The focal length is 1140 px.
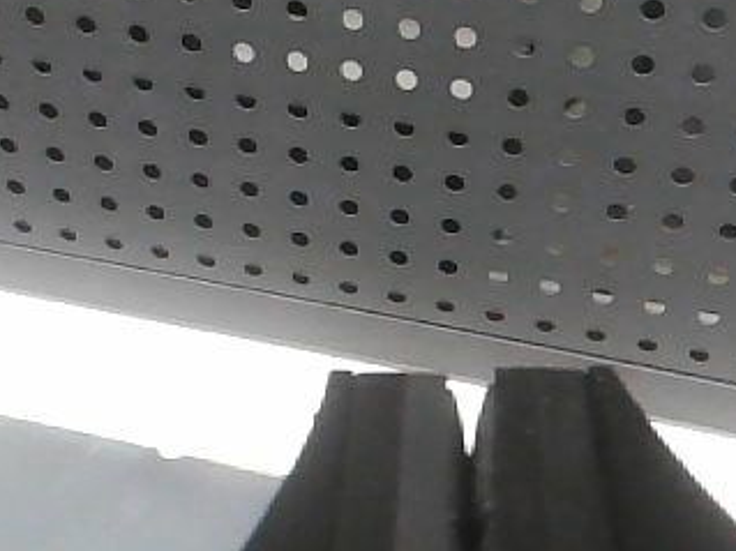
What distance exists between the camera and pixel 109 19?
0.337m

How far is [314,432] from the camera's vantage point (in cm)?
10.4

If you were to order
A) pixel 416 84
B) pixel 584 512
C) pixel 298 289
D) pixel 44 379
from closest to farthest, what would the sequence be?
pixel 584 512, pixel 416 84, pixel 298 289, pixel 44 379

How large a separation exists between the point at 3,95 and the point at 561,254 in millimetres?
183

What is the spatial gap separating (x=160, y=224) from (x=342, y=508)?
11.52 inches

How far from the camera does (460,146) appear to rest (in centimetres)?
32.4

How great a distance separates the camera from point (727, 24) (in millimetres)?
276

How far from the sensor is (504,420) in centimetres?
10.5

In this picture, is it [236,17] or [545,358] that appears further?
[545,358]

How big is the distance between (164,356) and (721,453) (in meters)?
0.183

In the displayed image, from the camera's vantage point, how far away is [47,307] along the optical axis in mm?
407

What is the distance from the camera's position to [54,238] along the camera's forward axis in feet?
1.297

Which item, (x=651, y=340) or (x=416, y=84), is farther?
(x=651, y=340)

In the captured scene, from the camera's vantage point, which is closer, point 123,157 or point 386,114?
point 386,114

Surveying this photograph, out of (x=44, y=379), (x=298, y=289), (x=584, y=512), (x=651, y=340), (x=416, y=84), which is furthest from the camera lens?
(x=44, y=379)

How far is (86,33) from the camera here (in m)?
0.343

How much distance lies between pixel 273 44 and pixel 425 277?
0.280ft

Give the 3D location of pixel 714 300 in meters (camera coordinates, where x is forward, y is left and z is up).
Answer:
(0.330, -0.101, -0.008)

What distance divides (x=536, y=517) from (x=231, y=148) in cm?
26.9

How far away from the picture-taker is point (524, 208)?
0.330 meters

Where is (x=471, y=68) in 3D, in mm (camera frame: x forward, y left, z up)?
(309, -28, 56)

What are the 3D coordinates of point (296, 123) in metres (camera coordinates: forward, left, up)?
(0.336, 0.021, 0.044)

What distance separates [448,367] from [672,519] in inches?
11.37
